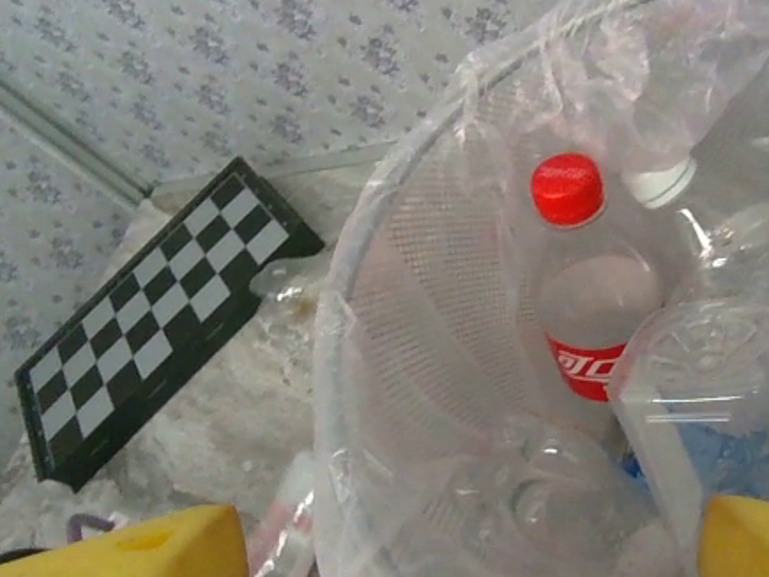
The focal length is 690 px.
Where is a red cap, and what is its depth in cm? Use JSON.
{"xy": [566, 188], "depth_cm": 28.7}
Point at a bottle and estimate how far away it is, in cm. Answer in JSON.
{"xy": [598, 285], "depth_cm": 32.3}
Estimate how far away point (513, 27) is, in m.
0.610
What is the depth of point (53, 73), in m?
0.798
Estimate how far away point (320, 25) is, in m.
0.652
